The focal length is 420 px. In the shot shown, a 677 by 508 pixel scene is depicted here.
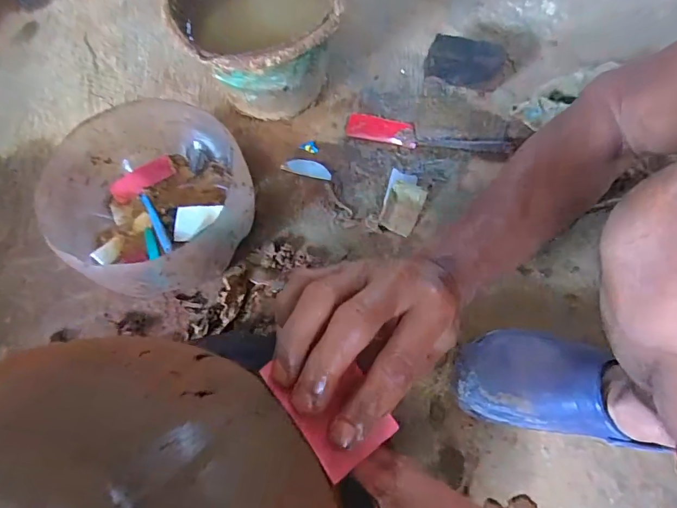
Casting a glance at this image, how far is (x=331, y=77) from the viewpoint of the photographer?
0.71 m

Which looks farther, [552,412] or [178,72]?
[178,72]

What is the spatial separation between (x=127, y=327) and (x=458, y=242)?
440mm

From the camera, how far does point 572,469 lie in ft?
1.54

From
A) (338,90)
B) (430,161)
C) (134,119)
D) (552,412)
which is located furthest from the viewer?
(338,90)

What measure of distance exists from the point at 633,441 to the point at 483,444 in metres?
0.15

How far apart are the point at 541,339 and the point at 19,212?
74.8cm

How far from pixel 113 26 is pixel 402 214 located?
0.69m

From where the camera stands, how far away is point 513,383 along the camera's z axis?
1.481 feet

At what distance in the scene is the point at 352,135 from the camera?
66.2cm

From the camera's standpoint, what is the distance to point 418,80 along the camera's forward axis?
71.2 cm

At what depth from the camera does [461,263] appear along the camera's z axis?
12.59 inches

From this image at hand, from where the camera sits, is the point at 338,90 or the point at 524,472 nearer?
the point at 524,472

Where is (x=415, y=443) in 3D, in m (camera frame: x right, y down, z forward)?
(0.089, 0.219, 0.485)

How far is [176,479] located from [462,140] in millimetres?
617

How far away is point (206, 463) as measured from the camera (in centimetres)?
16.6

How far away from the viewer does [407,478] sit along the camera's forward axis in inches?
8.63

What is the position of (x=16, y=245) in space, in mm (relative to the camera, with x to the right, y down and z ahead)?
(-469, -13, 612)

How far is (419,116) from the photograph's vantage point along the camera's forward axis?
680 mm

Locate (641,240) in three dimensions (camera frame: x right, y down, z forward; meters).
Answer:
(0.109, -0.005, 0.152)

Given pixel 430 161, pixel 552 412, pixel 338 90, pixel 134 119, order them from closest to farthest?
pixel 552 412, pixel 134 119, pixel 430 161, pixel 338 90

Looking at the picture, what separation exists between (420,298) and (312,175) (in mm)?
435

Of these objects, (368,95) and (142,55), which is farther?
(142,55)
